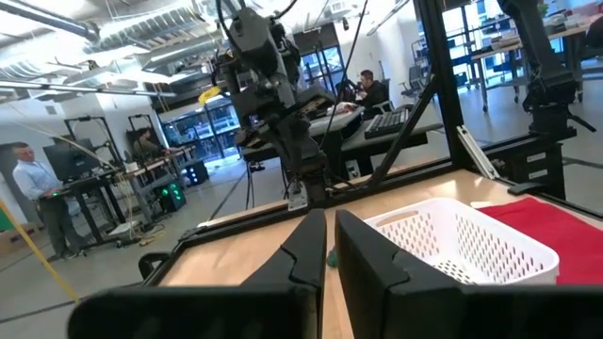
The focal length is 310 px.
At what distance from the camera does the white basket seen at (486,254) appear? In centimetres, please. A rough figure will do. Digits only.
35
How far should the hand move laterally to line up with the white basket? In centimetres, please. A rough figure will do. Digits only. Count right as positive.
20
